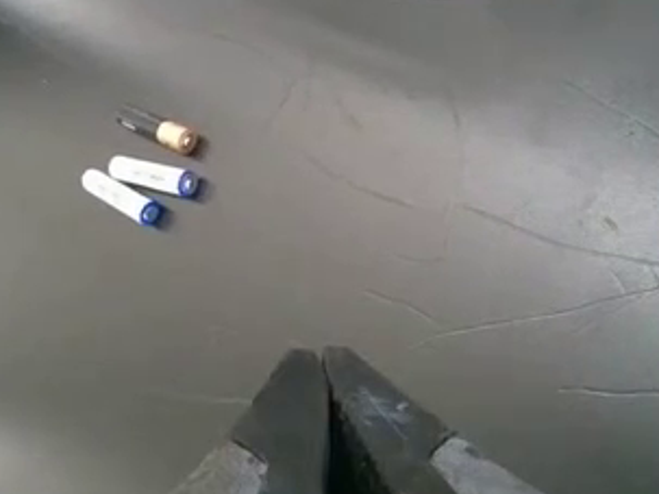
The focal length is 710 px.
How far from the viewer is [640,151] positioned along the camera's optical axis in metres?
0.209

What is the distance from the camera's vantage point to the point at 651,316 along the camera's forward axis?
0.647ft

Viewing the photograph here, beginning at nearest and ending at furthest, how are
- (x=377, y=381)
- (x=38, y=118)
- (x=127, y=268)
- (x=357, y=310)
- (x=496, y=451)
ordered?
(x=377, y=381) < (x=496, y=451) < (x=357, y=310) < (x=127, y=268) < (x=38, y=118)

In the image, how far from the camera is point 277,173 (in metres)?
0.265

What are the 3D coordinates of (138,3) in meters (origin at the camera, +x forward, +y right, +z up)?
(0.326, -0.091, 0.115)

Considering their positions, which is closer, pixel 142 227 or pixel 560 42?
pixel 560 42

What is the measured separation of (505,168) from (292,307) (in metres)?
0.084

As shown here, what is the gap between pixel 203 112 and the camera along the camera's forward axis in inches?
11.39

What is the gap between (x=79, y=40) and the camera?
34.1 cm

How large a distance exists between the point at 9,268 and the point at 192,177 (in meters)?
0.118

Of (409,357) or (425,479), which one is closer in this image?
(425,479)

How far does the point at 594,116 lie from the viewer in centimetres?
21.7

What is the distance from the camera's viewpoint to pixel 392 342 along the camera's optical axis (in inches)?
8.97

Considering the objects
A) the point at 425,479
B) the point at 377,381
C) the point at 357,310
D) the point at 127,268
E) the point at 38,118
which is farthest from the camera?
the point at 38,118

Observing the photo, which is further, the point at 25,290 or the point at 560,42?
the point at 25,290

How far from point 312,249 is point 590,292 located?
0.091m

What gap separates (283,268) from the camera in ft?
0.829

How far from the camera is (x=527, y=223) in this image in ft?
0.715

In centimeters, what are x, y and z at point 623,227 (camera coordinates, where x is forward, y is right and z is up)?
(20.6, 8.0, 0.5)

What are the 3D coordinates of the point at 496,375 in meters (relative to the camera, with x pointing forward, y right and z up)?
(0.211, 0.048, -0.037)

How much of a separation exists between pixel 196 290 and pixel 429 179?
0.098m

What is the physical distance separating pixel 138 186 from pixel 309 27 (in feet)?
0.317

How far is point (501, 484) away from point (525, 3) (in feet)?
0.660
